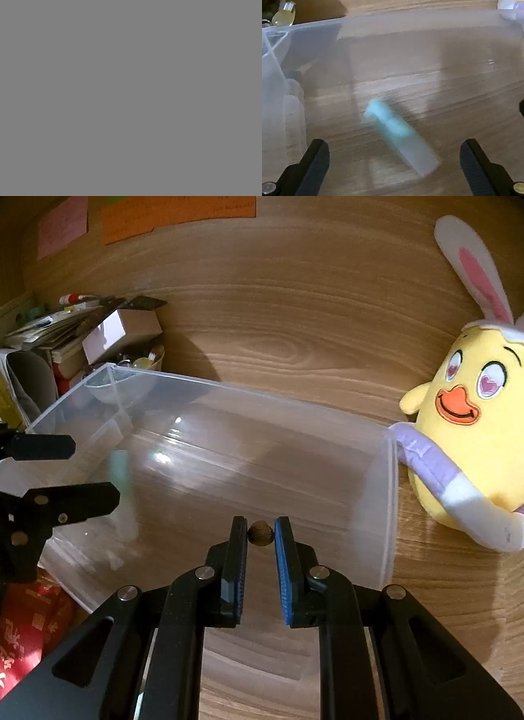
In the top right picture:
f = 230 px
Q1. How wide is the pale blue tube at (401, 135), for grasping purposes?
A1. 2.5 cm

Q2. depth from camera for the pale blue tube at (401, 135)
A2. 18.5 cm

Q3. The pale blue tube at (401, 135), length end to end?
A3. 8.0 cm

